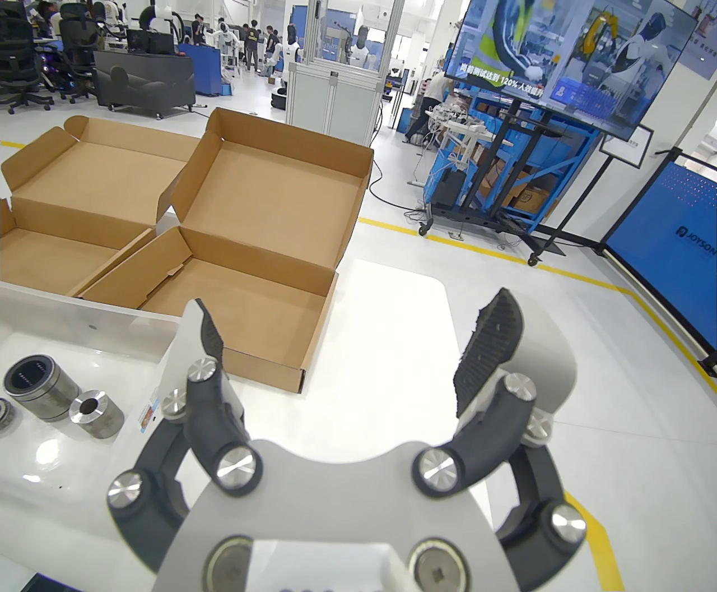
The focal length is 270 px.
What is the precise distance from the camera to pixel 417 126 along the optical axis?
13.219ft

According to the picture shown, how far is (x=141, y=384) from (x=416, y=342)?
0.418 metres

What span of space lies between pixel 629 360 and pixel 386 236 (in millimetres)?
1634

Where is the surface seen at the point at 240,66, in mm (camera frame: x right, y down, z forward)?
(-2131, -4115, 4898)

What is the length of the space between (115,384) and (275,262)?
0.947ft

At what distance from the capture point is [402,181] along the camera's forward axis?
2864mm

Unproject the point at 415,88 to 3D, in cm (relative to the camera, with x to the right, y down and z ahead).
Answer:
(101.4, -311.3, 418.0)

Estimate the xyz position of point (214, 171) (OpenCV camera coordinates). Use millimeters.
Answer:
(-265, -213, 506)

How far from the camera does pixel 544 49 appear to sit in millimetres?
1338

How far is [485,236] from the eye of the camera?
7.501ft

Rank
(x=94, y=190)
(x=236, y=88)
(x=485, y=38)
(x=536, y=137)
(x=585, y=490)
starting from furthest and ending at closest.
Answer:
(x=236, y=88)
(x=536, y=137)
(x=485, y=38)
(x=585, y=490)
(x=94, y=190)

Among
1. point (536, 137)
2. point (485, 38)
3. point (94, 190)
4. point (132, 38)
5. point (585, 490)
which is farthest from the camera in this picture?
point (132, 38)

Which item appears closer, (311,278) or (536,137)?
(311,278)

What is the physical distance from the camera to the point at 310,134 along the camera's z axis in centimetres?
47.9

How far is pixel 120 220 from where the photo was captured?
1.524 feet

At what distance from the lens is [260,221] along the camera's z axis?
0.494 metres

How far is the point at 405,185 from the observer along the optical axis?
2.776 metres

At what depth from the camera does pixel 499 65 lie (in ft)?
4.642

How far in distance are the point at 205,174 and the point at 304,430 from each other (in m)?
0.480

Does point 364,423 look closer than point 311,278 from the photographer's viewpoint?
Yes

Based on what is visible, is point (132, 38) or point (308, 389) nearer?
point (308, 389)

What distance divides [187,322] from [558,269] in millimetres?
2615

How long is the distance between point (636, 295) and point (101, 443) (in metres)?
3.112
